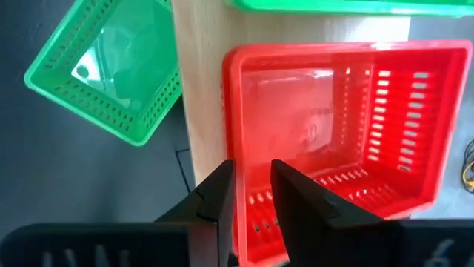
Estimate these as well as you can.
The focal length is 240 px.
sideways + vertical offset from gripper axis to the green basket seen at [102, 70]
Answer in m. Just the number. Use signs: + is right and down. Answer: (-0.158, -0.026)
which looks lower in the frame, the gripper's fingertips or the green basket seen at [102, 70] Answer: the gripper's fingertips
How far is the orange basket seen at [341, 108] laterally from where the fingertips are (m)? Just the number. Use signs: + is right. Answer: +0.070
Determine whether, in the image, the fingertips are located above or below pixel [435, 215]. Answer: above
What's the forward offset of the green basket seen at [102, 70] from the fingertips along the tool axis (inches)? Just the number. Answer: 7.0
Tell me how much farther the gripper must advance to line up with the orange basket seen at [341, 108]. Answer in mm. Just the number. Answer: 86
